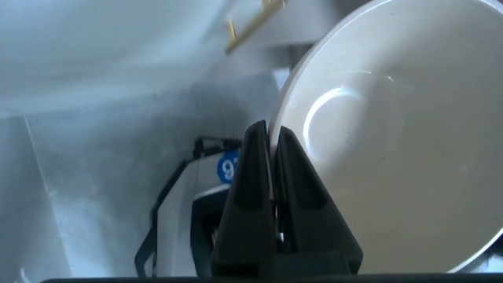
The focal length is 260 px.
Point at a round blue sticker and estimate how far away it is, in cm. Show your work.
Location: (228, 162)
Edge pixels: (221, 182), (232, 151)
Size in pixels = sqrt((232 - 221)^2 + (182 - 151)^2) = 33 px
True size: about 8.3 cm
Distance = focal length * true size / size in pixels = 260 * 8.3 / 33 = 65.4 cm
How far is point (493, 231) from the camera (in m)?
0.134
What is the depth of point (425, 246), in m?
0.145
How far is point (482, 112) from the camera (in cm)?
14.0
